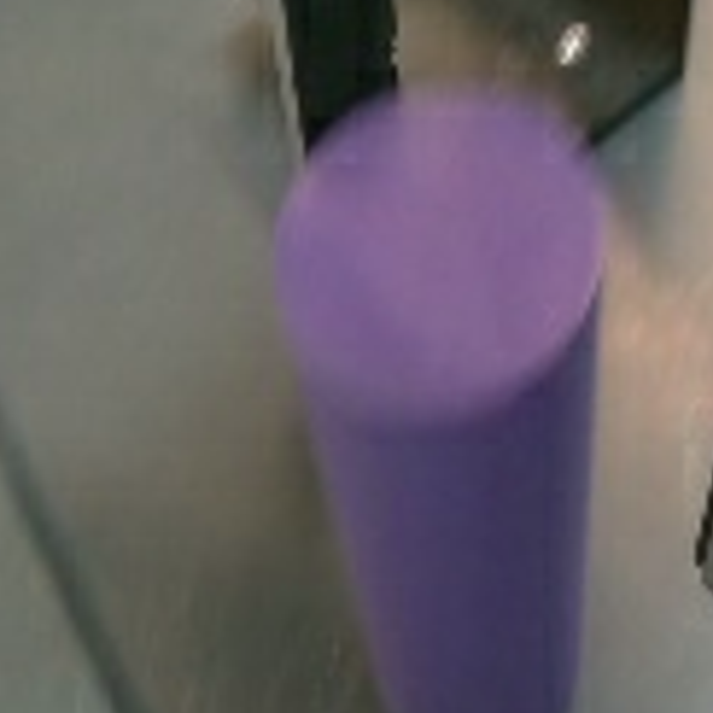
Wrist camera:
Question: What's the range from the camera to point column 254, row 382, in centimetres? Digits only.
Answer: 26.4

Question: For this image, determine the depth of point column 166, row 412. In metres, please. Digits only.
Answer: 0.264

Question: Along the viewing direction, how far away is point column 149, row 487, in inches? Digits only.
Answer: 9.9

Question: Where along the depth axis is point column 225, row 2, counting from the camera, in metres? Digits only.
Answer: 0.356

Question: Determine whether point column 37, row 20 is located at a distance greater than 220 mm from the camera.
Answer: Yes

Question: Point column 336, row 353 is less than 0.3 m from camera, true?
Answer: Yes

